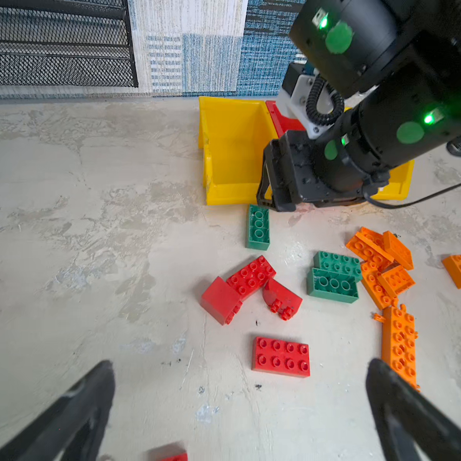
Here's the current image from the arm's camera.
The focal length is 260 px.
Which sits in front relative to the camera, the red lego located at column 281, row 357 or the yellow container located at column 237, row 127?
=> red lego
